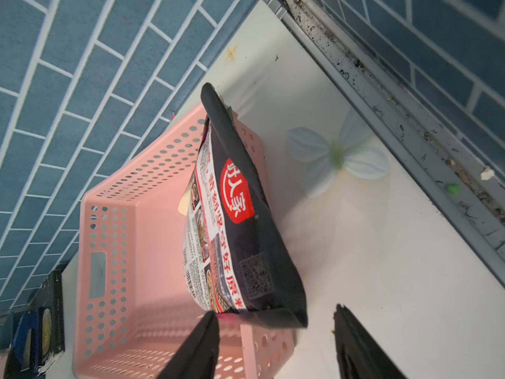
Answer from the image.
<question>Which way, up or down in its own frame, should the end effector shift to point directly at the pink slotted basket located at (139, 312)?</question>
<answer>You'd move down.</answer>
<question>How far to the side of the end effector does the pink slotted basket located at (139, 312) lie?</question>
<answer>Probably 237 millimeters to the left.</answer>
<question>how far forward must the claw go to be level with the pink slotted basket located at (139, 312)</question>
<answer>About 187 millimeters.</answer>
